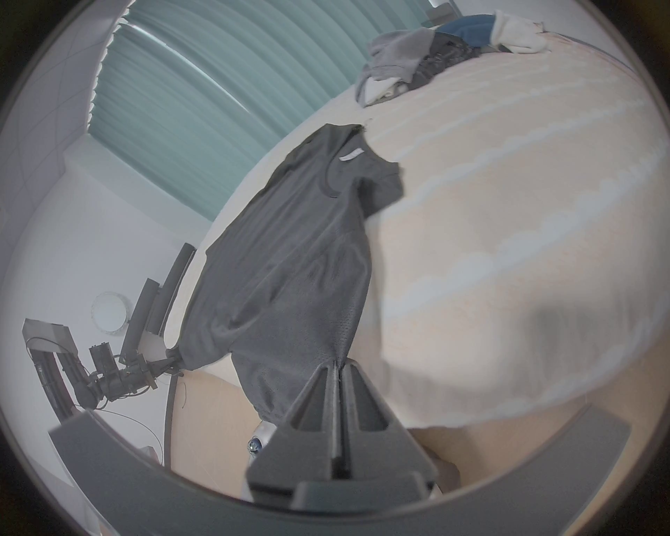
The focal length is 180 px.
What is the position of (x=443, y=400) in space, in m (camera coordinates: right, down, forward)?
(0.053, 0.064, 0.067)

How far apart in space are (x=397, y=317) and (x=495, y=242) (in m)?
0.068

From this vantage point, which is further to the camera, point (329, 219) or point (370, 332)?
point (329, 219)

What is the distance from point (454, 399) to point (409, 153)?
7.96 inches

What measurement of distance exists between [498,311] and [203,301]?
465 mm

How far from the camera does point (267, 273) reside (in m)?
0.204

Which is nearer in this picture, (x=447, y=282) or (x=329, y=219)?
(x=447, y=282)

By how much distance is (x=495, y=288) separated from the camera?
6.8cm

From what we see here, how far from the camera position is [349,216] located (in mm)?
145

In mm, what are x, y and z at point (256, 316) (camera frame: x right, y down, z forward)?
(-84, 52, 181)

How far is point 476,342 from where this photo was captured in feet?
0.217

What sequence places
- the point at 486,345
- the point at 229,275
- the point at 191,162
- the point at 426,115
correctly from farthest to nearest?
the point at 191,162, the point at 229,275, the point at 426,115, the point at 486,345

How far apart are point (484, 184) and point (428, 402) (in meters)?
0.135

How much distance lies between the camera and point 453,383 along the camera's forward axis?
66 millimetres

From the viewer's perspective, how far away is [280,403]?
12.5cm

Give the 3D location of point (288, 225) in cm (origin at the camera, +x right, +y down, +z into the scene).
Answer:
(-6.0, -5.5, 22.8)

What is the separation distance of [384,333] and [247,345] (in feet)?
0.454

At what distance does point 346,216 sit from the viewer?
14.7 cm

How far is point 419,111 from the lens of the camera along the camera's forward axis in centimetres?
18.5

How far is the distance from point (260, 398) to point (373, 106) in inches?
20.05

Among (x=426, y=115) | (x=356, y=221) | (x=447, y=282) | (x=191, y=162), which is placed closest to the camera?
(x=447, y=282)

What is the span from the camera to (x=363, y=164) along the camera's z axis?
0.192 meters

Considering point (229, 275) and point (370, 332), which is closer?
point (370, 332)
